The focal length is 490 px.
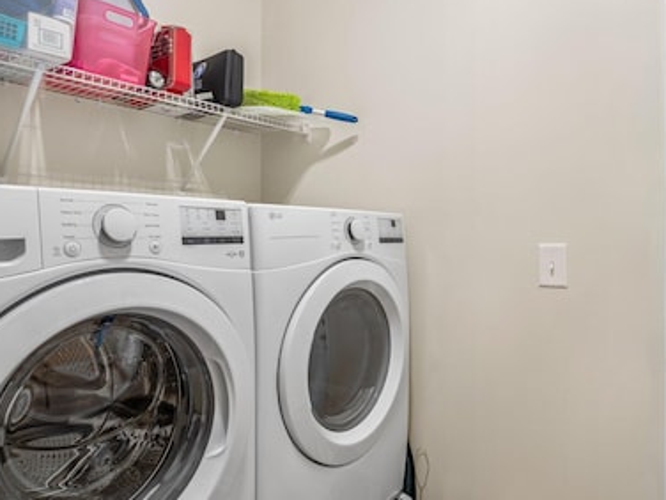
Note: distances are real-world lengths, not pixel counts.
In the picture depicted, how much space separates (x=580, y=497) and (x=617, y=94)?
1.09m

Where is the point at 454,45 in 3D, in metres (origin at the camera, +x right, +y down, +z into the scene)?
(0.39, -0.66, 1.56)

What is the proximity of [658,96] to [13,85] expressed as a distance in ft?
5.78

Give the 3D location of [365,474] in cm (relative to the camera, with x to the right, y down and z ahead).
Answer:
(10, 64, 142)

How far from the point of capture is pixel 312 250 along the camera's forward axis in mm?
1254

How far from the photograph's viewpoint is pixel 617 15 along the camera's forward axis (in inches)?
49.3

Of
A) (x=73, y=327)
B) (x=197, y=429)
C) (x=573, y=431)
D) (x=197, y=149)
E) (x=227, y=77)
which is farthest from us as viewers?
(x=197, y=149)

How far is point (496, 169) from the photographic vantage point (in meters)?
1.47

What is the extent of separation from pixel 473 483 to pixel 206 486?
0.90 m

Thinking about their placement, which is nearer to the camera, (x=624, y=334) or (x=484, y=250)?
(x=624, y=334)

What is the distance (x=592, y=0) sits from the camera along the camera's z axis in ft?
4.23

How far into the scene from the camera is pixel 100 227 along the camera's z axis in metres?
0.87

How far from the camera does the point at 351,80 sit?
1827 millimetres

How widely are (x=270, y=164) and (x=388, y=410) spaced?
1149 mm

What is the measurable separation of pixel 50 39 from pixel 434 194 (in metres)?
1.12

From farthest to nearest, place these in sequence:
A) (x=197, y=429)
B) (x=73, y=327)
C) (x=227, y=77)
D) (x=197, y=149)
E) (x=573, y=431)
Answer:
(x=197, y=149), (x=227, y=77), (x=573, y=431), (x=197, y=429), (x=73, y=327)

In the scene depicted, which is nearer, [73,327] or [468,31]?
[73,327]

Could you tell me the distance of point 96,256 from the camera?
863 mm

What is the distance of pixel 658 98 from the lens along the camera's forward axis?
3.91 feet

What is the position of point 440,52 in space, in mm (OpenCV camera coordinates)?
(356, -649, 1590)

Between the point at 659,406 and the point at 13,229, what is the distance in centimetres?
144

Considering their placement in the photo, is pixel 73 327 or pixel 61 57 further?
pixel 61 57

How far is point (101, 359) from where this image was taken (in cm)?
102
